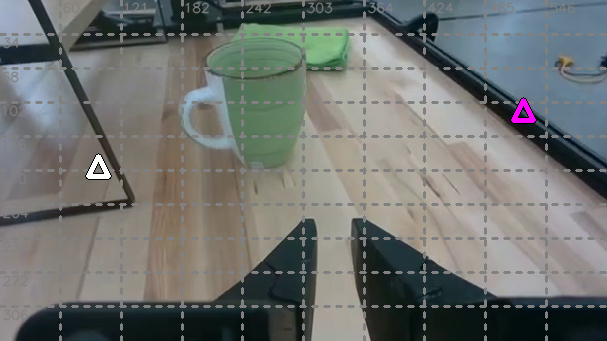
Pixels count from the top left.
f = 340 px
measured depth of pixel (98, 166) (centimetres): 34.2
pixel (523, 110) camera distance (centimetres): 39.4
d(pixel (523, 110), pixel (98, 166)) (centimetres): 47.8
